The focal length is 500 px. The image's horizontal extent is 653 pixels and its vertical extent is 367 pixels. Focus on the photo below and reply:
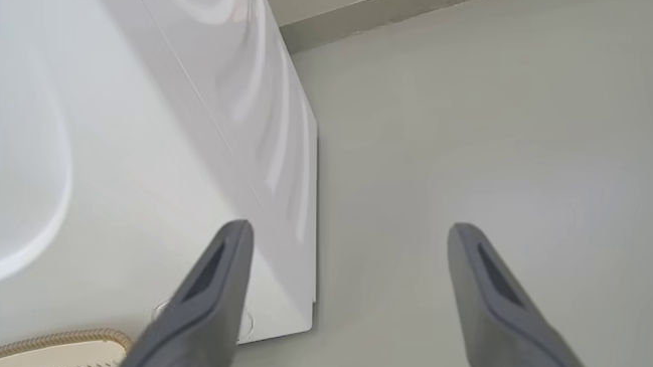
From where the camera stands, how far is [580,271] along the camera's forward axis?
0.495m

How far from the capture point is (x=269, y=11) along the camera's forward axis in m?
0.671

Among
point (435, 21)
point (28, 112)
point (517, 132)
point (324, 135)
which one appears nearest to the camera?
point (28, 112)

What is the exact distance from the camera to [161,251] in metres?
0.447

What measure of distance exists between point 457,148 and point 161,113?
453mm

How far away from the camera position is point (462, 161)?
665 mm

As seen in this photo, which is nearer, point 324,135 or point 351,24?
point 324,135

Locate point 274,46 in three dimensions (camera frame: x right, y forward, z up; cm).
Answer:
(-6.9, 65.8, 18.5)

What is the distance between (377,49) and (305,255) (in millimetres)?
526

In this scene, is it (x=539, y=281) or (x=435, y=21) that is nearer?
(x=539, y=281)

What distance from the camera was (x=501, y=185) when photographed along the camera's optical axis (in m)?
0.613

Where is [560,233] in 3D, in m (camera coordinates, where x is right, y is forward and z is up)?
(0.256, 0.535, -0.054)

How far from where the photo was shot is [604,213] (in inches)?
20.92

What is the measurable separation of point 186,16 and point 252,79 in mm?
134

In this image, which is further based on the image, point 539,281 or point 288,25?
point 288,25

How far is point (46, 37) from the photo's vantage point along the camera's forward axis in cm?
30.9

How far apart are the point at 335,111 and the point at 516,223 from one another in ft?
1.276

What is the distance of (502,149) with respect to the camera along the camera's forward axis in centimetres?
65.6

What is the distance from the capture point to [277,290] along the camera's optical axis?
486 millimetres

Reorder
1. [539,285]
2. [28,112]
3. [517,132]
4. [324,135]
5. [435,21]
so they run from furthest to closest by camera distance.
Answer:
[435,21], [324,135], [517,132], [539,285], [28,112]

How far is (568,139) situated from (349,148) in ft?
1.010

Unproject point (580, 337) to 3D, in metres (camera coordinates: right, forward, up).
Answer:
(0.231, 0.452, -0.140)

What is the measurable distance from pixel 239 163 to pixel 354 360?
236 mm
